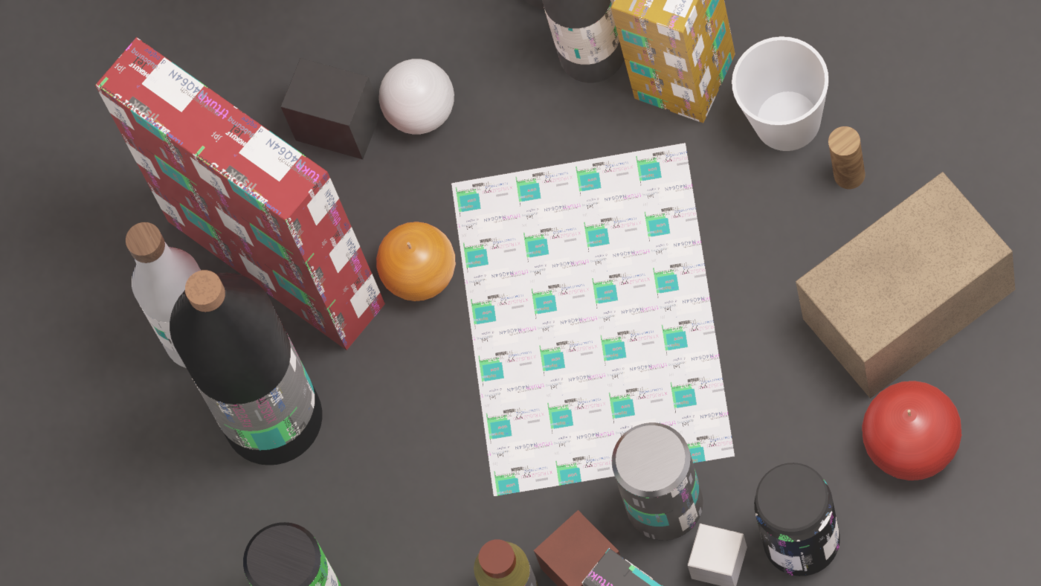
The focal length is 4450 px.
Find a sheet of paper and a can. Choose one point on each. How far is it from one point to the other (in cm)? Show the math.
Sheet of paper: pixel (589, 314), depth ≈ 387.7 cm
Can: pixel (657, 481), depth ≈ 368.4 cm
Gap in the image plane ≈ 14.7 cm
Depth gap = 387.7 - 368.4 = 19.3 cm
Distance = sqrt(gap in the image plane^2 + depth gap^2) = sqrt(14.7^2 + 19.3^2) = 24.3 cm
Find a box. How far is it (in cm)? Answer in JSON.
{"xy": [675, 51], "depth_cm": 380.0}
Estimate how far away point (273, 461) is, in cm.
385.6
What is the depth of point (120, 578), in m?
3.845
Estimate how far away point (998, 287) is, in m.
3.802
